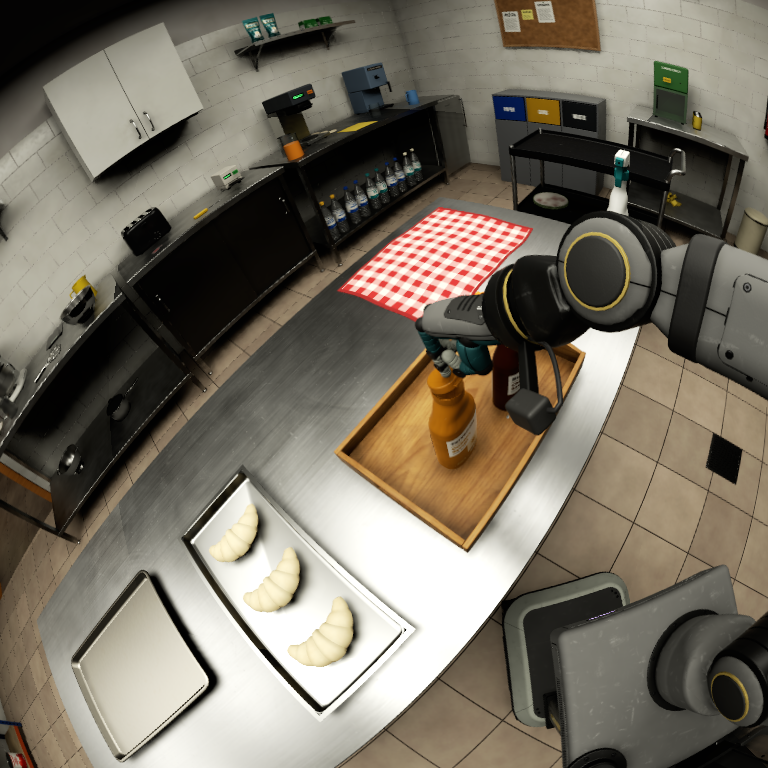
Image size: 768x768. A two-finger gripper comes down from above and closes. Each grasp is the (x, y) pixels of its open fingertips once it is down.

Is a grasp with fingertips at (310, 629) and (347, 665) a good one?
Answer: Yes

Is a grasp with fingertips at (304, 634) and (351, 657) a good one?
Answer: Yes

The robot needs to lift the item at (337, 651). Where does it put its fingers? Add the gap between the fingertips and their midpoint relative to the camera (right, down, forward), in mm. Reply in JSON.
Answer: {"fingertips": [[313, 625], [350, 661]], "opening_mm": 73, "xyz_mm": [-70, 347, 375]}

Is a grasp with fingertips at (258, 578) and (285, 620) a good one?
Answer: Yes

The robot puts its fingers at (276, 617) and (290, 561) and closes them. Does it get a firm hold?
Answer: No

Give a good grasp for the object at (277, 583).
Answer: [[266, 571], [294, 613]]

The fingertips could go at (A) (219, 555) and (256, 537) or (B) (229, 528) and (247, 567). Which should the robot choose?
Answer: B

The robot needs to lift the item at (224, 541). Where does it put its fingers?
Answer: [[231, 524], [255, 562]]

